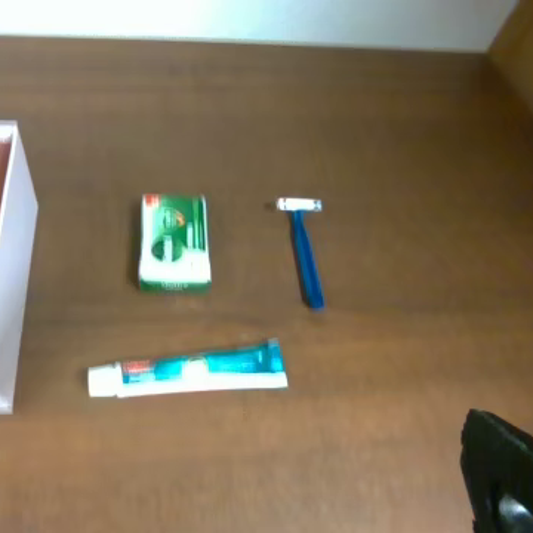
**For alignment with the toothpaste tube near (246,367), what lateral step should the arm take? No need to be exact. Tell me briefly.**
Roughly 3 cm to the right.

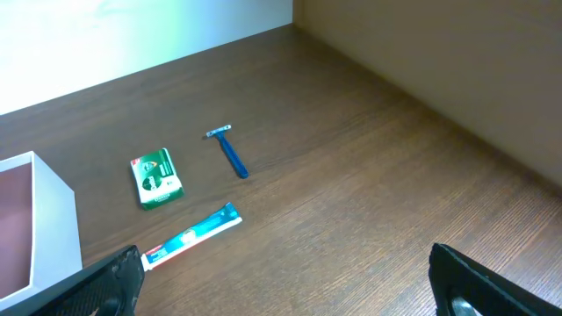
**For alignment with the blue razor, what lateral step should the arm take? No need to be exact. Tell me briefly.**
Roughly 11 cm to the left.

